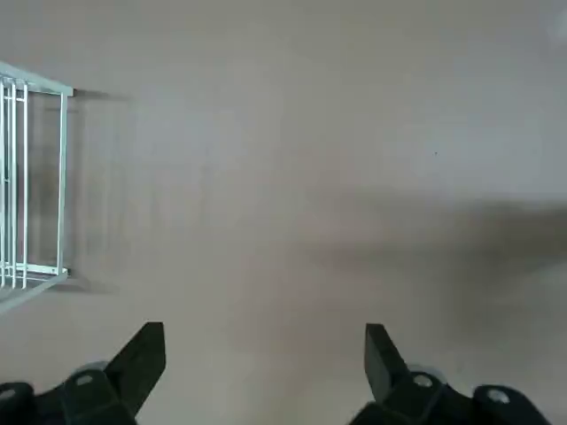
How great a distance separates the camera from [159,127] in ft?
1.819

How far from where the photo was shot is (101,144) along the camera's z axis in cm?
55.7

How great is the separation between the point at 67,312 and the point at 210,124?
0.414m

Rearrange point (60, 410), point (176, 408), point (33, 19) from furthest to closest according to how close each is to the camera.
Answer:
point (176, 408) → point (33, 19) → point (60, 410)

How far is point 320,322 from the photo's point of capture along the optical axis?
60.6cm

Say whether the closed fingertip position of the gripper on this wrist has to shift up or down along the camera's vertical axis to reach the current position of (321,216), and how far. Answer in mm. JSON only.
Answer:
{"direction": "up", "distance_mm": 52}

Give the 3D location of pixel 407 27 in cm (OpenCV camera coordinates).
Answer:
(19.3, -30.0, 53.8)

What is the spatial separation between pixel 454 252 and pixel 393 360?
1.798 feet

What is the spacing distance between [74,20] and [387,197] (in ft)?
1.871

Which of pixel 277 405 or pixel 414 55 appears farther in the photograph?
pixel 277 405

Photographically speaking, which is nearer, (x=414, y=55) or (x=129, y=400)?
(x=129, y=400)

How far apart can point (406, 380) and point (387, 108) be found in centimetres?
52.6

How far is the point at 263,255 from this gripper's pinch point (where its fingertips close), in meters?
0.433

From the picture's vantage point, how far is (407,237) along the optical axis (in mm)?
587

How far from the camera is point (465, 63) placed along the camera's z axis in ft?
1.794

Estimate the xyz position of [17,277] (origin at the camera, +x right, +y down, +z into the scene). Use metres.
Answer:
(-0.447, 0.101, 0.569)

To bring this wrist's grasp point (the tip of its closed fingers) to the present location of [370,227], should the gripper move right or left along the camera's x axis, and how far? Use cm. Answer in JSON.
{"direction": "right", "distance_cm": 15.4}

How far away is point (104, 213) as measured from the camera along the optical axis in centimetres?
57.4

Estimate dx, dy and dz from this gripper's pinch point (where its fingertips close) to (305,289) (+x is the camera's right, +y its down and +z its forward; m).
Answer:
(0.043, 0.074, 0.441)

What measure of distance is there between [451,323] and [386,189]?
0.270 m

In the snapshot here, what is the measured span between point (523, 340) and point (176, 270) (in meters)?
0.631

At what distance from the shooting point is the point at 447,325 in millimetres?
610

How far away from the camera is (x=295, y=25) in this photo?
1.757ft

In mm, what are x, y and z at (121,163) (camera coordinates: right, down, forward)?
(-268, -89, 562)

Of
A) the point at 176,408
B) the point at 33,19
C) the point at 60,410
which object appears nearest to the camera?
the point at 60,410

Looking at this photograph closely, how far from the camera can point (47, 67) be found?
538 mm

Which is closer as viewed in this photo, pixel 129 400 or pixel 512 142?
pixel 129 400
